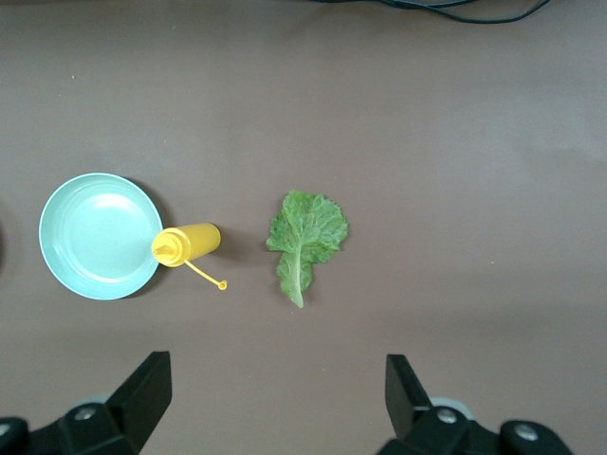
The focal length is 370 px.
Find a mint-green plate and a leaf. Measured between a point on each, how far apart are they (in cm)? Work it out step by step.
Mint-green plate: at (100, 223), depth ≈ 58.6 cm
Leaf: at (308, 229), depth ≈ 55.4 cm
Gap across the image ≈ 33.5 cm
Depth gap = 58.6 - 55.4 = 3.2 cm
Total distance = √(gap across the image² + depth gap²) = √(33.5² + 3.2²) = 33.7 cm
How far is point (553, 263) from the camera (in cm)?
55.3
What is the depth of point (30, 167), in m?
0.591
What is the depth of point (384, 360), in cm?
58.0
